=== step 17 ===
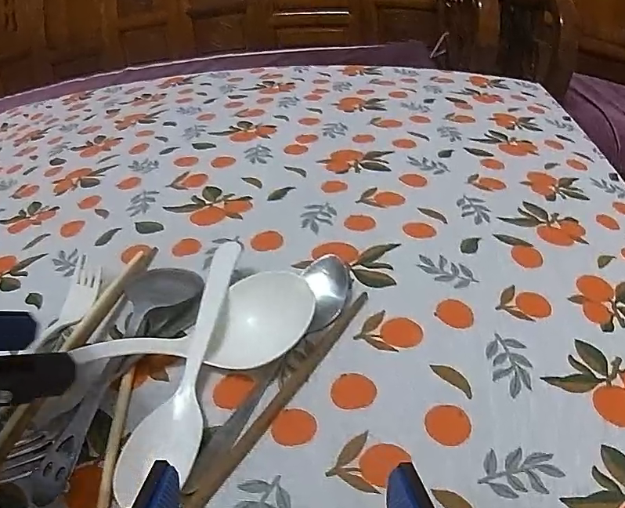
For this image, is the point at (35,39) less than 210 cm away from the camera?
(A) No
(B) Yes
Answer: (B)
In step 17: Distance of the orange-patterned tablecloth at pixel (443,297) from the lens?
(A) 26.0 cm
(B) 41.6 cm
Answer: (A)
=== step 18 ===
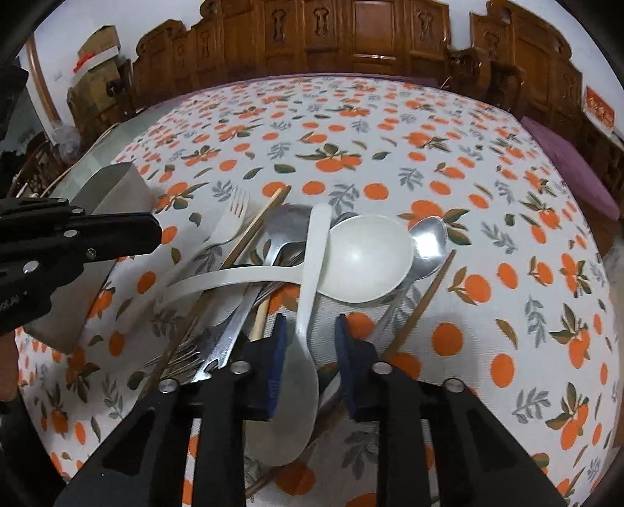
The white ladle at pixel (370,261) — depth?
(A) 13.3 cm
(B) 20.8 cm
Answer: (A)
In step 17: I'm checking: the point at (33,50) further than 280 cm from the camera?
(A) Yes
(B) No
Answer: (B)
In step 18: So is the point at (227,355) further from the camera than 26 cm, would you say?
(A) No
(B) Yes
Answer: (A)
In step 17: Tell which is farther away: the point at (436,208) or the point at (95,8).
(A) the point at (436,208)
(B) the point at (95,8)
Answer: (B)
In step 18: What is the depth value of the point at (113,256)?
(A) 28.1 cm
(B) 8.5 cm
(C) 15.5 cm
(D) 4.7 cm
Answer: (B)
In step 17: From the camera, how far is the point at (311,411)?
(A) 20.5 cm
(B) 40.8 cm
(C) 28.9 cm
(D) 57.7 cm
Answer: (A)
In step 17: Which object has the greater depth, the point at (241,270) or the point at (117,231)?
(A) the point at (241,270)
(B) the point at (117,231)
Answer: (B)
